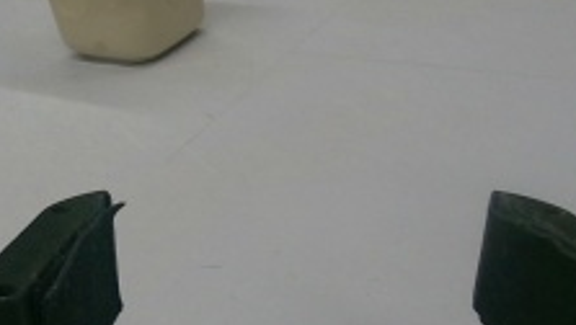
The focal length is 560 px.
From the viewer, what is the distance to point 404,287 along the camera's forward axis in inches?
7.21

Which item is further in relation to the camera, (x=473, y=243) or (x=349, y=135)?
(x=349, y=135)

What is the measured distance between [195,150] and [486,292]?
185 mm

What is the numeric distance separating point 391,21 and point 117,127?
0.20 m

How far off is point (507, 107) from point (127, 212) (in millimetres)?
184

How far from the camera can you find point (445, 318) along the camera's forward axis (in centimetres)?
17.1

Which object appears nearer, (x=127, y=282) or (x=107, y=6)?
(x=127, y=282)

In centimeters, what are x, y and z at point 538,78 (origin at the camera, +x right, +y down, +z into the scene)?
(12.8, -4.2, 30.2)

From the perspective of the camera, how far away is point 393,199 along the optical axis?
222mm

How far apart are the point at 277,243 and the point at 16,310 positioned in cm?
14.5

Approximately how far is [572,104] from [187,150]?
0.599 ft

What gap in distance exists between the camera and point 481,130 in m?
0.26

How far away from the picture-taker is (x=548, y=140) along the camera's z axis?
25.2 cm

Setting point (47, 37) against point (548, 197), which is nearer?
point (548, 197)

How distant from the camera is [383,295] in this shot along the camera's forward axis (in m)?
0.18

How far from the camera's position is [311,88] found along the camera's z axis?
1.018ft

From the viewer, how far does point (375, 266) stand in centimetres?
19.2

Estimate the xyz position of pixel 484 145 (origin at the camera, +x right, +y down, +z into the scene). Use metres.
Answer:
(0.085, -0.007, 0.251)

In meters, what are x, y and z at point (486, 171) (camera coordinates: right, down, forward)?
(0.081, 0.004, 0.235)

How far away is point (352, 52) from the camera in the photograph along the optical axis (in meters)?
0.35

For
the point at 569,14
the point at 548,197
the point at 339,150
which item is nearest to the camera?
the point at 548,197

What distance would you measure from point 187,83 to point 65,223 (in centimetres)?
25.3

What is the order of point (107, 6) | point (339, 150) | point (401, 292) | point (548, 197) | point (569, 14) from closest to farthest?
point (401, 292)
point (548, 197)
point (339, 150)
point (107, 6)
point (569, 14)
